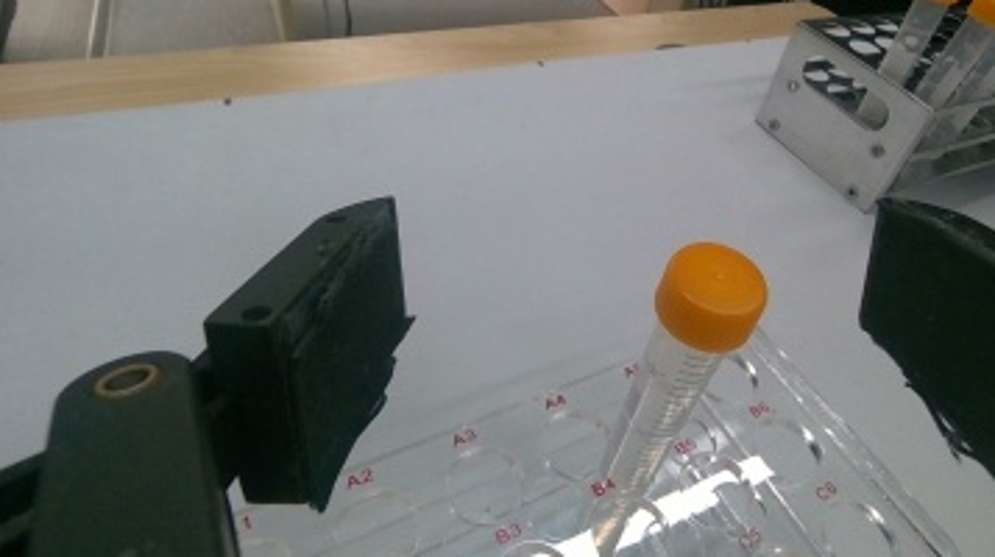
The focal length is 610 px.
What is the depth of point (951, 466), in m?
0.239
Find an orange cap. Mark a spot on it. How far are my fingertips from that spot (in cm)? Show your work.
Where the fingertips would meet: pixel (624, 233), depth ≈ 11.2 cm
Orange cap: pixel (706, 307), depth ≈ 11.6 cm
Forward = object depth - fingertip depth = 11.6 - 11.2 = 0.4 cm
Right of the fingertips ≈ 1.6 cm
Down from the fingertips ≈ 1.4 cm
Total distance = √(forward² + right² + down²) = √(0.4² + 1.6² + 1.4²) = 2.2 cm
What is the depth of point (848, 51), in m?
0.347
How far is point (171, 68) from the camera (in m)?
0.391
